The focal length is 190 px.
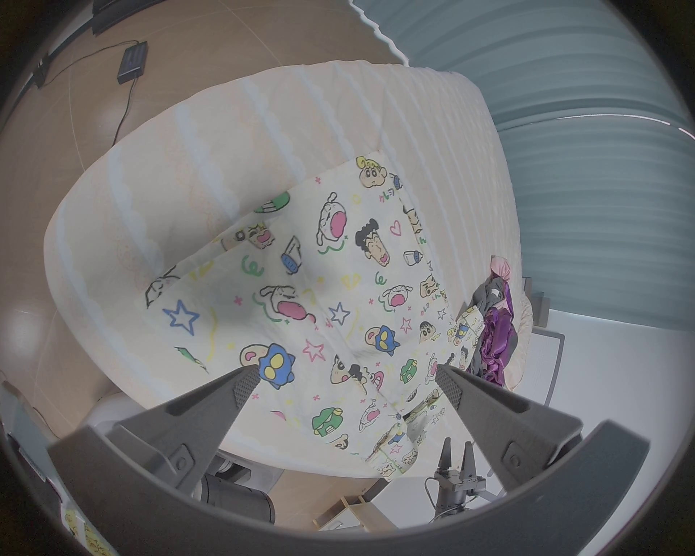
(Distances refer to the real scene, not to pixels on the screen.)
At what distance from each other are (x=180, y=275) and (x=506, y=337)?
686mm

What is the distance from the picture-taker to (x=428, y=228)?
300 millimetres

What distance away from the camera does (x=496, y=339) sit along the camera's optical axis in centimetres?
44.4

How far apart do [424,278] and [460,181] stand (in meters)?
0.277

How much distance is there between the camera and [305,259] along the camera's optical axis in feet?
0.592

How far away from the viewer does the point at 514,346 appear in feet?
1.736

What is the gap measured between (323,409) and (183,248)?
0.218 m

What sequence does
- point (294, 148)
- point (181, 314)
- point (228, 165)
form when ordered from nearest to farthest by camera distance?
point (181, 314) → point (228, 165) → point (294, 148)

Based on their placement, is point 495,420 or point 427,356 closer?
point 495,420

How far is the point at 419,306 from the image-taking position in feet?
0.982

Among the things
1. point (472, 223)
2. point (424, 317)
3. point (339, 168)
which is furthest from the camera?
point (472, 223)

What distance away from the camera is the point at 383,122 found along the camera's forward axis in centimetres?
22.9

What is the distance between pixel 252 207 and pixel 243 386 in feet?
0.465

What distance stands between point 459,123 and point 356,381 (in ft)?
2.153

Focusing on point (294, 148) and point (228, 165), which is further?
point (294, 148)

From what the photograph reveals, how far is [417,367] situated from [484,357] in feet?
1.038

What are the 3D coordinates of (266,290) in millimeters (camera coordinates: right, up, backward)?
(-68, -11, -152)

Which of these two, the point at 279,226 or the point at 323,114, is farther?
the point at 323,114

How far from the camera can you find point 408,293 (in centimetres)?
28.0

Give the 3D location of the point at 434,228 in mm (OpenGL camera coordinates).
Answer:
(155, 87, -310)

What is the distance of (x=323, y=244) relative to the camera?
191mm

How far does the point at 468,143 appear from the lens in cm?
40.8

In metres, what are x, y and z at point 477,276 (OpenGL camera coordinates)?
(0.359, 0.004, -0.454)
